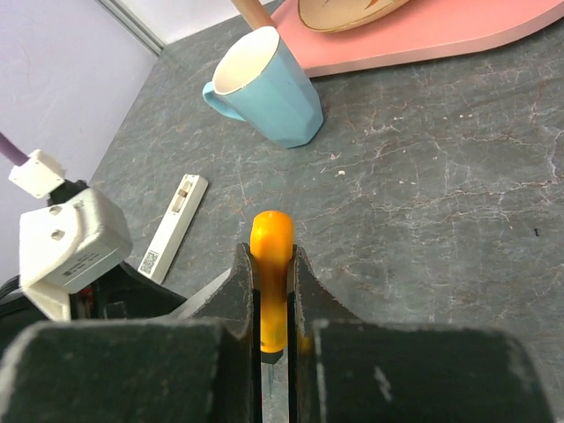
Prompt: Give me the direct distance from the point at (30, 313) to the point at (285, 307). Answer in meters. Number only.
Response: 0.164

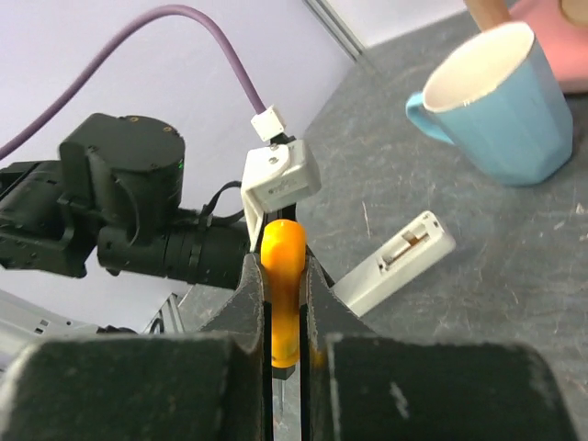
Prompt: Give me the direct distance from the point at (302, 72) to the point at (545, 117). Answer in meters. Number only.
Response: 0.665

